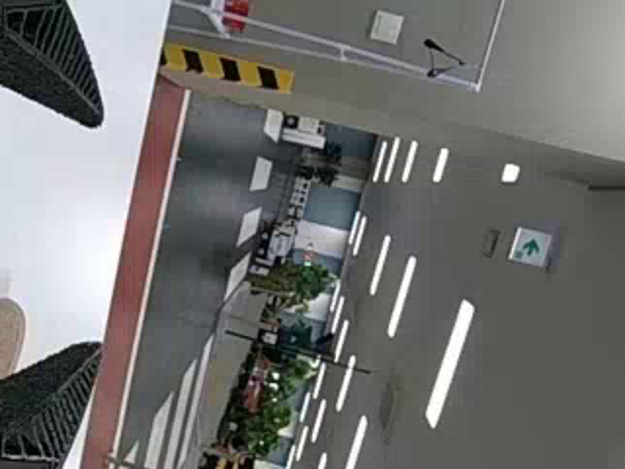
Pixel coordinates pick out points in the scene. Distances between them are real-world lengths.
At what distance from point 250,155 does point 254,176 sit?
0.707 m

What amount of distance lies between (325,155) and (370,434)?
357.41 inches

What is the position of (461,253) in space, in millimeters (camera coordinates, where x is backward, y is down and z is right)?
(-4698, 199, 1583)

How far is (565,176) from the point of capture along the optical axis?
267.4 centimetres

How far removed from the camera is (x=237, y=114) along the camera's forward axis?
14.825 feet

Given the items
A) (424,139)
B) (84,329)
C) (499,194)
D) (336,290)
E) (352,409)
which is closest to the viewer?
(84,329)

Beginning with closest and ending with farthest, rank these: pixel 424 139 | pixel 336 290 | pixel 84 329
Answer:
pixel 84 329 < pixel 424 139 < pixel 336 290

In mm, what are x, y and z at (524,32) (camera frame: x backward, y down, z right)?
(-1935, -888, 923)

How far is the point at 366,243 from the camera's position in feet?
35.505

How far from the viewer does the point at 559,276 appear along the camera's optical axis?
2923mm

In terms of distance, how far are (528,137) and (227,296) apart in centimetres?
558.1

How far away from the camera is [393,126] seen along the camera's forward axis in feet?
7.790

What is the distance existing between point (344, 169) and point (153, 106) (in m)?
11.257

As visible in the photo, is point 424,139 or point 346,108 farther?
point 424,139

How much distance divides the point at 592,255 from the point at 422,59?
1.647m

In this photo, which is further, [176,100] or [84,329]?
[176,100]

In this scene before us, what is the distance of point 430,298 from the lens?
17.541ft

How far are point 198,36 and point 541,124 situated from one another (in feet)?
5.298

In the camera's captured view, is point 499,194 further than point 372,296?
No

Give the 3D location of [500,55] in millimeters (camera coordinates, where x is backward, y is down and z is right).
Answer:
(-1947, -793, 829)

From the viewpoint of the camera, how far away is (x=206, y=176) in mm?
3975

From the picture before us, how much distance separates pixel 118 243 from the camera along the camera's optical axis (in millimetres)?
543

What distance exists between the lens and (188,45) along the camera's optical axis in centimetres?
195.1
